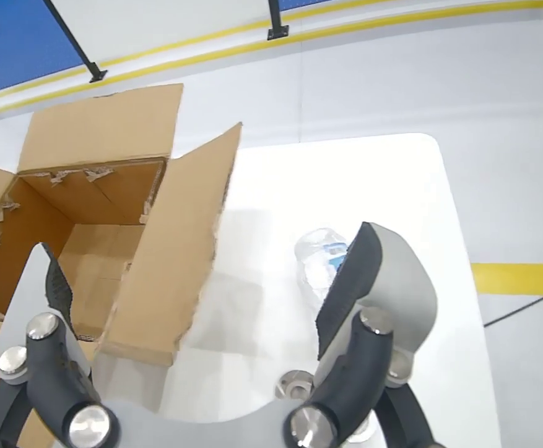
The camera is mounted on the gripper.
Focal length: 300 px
The spot at pixel (188, 210) is less than 2.3 feet from camera, true?
A. Yes B. No
A
So which is further, the spot at pixel (468, 270) or the spot at pixel (376, 108)?
A. the spot at pixel (468, 270) B. the spot at pixel (376, 108)
B
how much farther is the spot at pixel (111, 17) compared to the spot at pixel (295, 109)
A. 1.7 feet B. 0.4 feet C. 3.2 feet D. 0.9 feet
D
